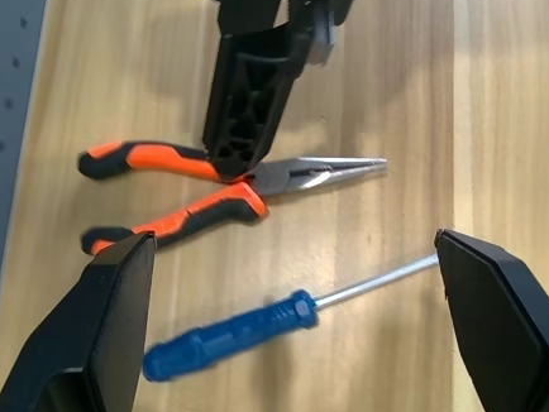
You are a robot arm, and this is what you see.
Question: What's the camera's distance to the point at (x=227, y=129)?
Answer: 20.9cm

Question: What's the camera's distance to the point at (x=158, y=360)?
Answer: 24.0cm

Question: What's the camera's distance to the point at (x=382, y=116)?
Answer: 25.9cm

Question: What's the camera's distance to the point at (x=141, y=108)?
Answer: 29.3cm

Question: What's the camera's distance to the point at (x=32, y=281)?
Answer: 27.9cm

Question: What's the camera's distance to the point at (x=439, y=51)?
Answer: 26.7cm

